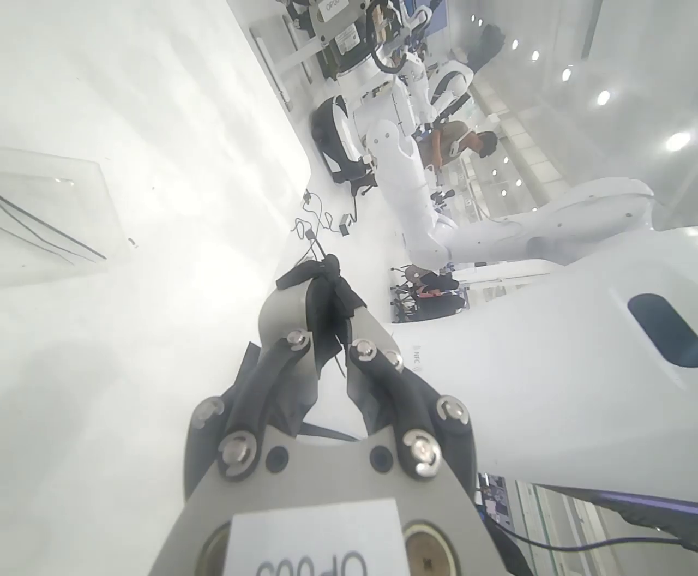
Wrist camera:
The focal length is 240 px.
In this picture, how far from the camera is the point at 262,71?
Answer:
The point at 262,71 sits about 21.2in away.
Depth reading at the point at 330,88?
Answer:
Roughly 109.8in from the viewpoint.
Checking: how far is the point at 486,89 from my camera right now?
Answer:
The depth is 215.7in.
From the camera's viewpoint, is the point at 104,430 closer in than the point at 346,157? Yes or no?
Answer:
Yes.
